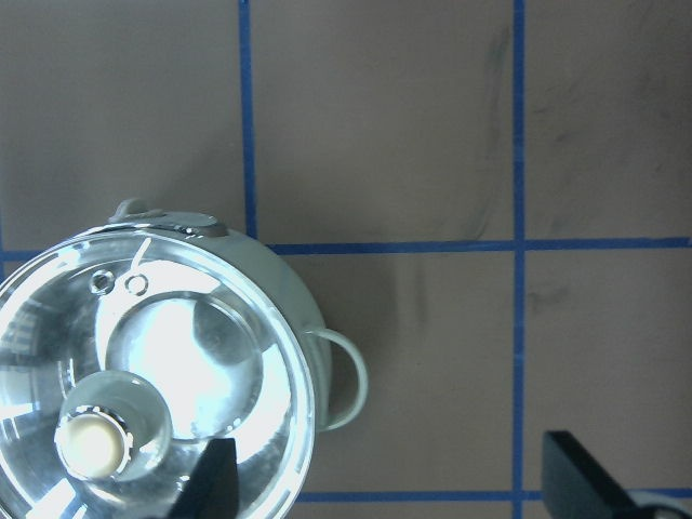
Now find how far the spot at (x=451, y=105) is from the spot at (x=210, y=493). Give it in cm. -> 39 cm
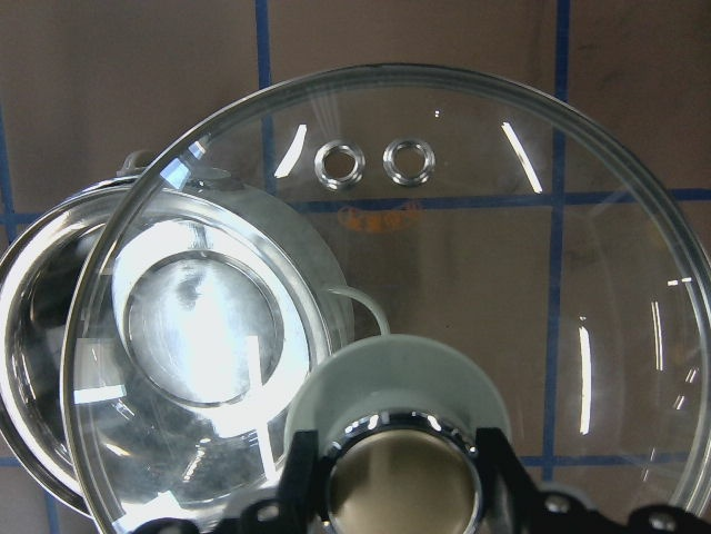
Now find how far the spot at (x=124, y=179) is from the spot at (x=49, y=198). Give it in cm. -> 18 cm
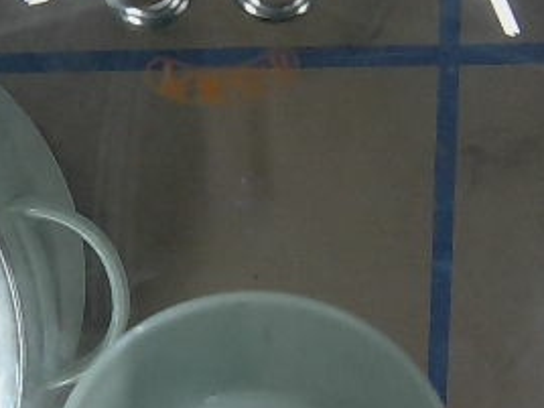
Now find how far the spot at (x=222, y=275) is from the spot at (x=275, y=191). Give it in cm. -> 5 cm
